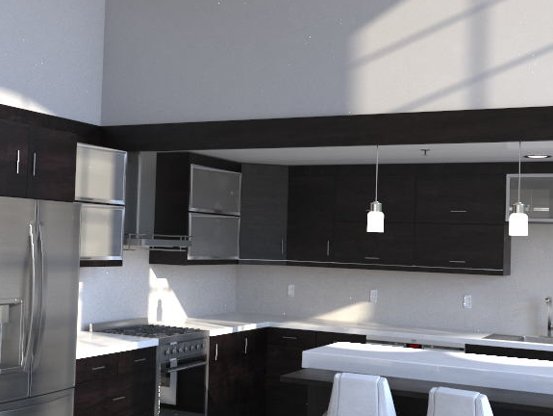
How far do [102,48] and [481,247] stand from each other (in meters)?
3.41

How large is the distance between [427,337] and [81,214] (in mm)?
3160

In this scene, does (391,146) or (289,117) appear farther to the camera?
(391,146)

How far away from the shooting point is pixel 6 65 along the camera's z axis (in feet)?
17.5

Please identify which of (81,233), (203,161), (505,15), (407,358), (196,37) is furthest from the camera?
(203,161)

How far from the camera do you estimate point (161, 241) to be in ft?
20.1

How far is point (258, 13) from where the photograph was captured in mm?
5782

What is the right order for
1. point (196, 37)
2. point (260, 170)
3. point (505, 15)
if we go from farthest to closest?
point (260, 170)
point (196, 37)
point (505, 15)

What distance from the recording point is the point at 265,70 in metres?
5.74

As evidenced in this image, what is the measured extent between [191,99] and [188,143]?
0.32 m

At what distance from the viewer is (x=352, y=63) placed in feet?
18.0

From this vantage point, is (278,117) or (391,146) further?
(391,146)

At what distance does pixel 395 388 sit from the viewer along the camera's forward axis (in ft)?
14.1

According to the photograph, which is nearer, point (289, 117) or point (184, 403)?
point (289, 117)

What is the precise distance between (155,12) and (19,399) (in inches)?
117

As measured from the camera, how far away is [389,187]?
7416 mm

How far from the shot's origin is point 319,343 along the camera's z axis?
7246 mm

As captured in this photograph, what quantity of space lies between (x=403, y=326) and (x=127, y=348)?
2.86 m

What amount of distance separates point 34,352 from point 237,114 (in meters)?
2.15

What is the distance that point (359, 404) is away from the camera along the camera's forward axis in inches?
165

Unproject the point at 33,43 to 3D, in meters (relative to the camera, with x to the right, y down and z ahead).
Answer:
(-1.62, -1.10, 5.58)

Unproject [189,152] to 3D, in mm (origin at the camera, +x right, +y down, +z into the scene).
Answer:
(-695, -444, 6813)

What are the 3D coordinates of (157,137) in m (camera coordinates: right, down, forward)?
(-0.85, -0.50, 6.04)
